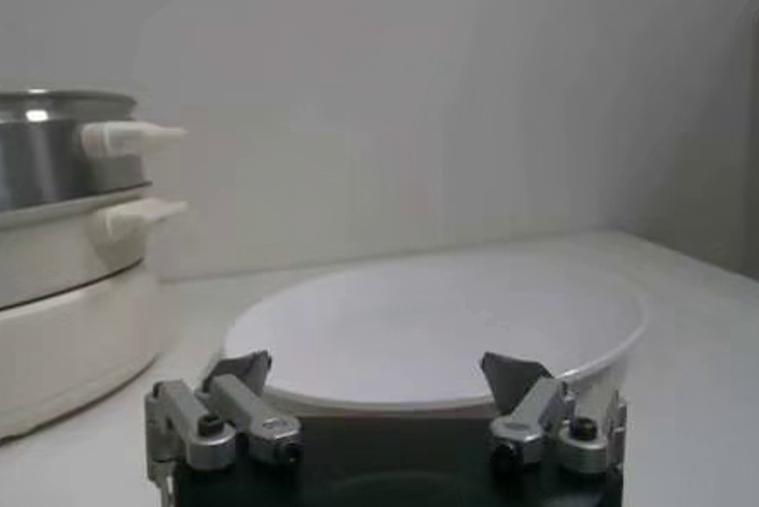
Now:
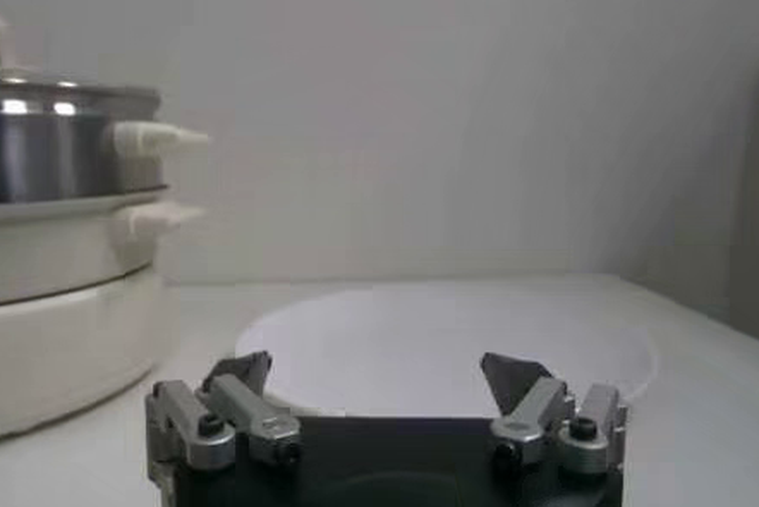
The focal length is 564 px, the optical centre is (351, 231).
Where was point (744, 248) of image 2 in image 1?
[758, 192]
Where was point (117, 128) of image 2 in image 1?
[84, 130]
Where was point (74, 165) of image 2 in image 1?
[51, 170]
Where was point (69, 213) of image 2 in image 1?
[46, 219]
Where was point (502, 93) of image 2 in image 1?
[490, 58]
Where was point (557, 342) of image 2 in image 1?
[555, 304]
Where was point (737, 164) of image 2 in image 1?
[743, 105]
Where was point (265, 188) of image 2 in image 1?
[260, 177]
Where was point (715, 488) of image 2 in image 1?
[706, 436]
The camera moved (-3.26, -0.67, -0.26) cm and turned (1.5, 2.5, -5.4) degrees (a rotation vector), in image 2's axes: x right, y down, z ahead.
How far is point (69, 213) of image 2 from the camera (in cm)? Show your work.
In image 1: (46, 219)
Lens distortion: small
With the camera's turn undone = (46, 219) rotated by (-1.5, -2.5, 5.4) degrees = (16, 203)
Parallax in x = 16 - 69 = -53 px
Pixels from centre = 16 - 351 = -335 px
Depth = (focal length * move right - pixels from centre * move ahead) / parallax = (564 * (-3.26) - (-335) * (-0.26)) / (-53) = (-1838.64 - 87.1) / (-53) = -1925.74 / (-53) = 36.3 cm
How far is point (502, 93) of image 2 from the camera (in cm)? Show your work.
In image 1: (490, 58)
Lens distortion: small
With the camera's turn undone = (490, 58) rotated by (-1.5, -2.5, 5.4) degrees = (478, 88)
Parallax in x = 478 - 502 = -24 px
Pixels from centre = 478 - 351 = 127 px
Depth = (focal length * move right - pixels from centre * move ahead) / parallax = (564 * (-3.26) - 127 * (-0.26)) / (-24) = (-1838.64 - (-33.02)) / (-24) = -1805.62 / (-24) = 75.2 cm
